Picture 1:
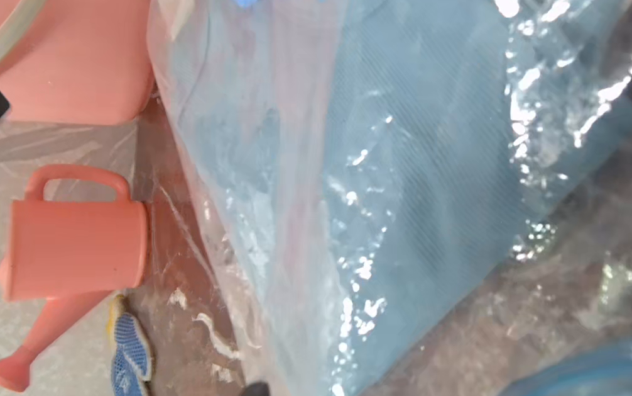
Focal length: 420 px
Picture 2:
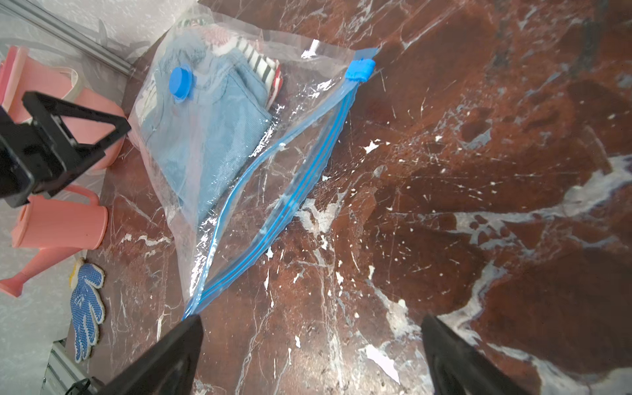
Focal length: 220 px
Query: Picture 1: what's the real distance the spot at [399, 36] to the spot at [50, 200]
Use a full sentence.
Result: distance from the spot at [399, 36] to the spot at [50, 200] is roughly 51.7 cm
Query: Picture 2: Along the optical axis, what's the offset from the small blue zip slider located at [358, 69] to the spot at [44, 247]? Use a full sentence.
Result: The depth offset of the spot at [44, 247] relative to the small blue zip slider located at [358, 69] is 24.5 cm.
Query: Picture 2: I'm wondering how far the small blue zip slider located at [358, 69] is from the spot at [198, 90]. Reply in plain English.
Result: Straight-line distance, the spot at [198, 90] to the small blue zip slider located at [358, 69]: 22.2 cm.
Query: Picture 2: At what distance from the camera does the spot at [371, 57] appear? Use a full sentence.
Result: Measured from the camera, the spot at [371, 57] is 21.6 cm away.
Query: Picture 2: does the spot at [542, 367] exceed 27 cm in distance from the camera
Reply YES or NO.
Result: NO
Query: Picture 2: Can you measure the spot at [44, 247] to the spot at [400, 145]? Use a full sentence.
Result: The distance from the spot at [44, 247] to the spot at [400, 145] is 66.6 cm.
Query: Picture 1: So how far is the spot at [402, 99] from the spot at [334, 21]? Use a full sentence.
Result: In the real scene, the spot at [402, 99] and the spot at [334, 21] are separated by 3.6 cm, point to point.
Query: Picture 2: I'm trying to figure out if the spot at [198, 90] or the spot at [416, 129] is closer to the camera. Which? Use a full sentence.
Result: Depth-wise, of the spot at [198, 90] and the spot at [416, 129], the nearer is the spot at [416, 129].
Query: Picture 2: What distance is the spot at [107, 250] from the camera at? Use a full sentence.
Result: The distance between the lens and the spot at [107, 250] is 47.4 cm.
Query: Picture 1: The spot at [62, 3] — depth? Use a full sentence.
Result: The camera depth at the spot at [62, 3] is 43.6 cm.
